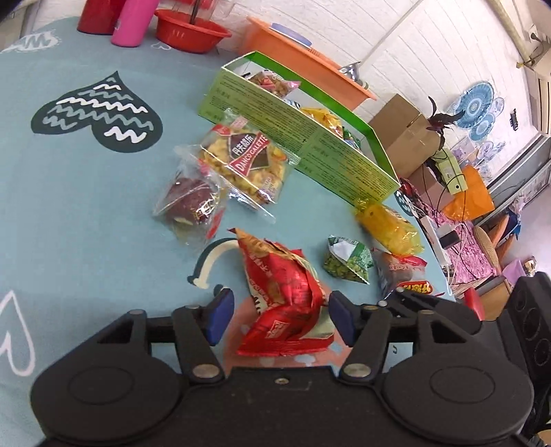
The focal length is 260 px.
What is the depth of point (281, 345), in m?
0.141
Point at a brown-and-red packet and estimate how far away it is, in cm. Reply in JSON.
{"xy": [401, 271], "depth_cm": 25.9}
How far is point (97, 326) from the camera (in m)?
0.108
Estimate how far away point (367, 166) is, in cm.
30.2
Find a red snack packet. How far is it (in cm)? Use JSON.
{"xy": [285, 299], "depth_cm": 13.8}
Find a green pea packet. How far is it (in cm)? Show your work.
Position in the image: (348, 263)
Edge pixels: (344, 279), (353, 239)
Span in pixels = √((353 − 344)² + (279 − 239)²) = 41 px
Real span ≈ 3.8 cm
Distance from the camera = focal length × real span ÷ span in pixels = 260 × 3.8 ÷ 41 = 24.1 cm
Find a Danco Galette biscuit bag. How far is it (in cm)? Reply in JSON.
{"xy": [244, 161], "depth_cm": 22.1}
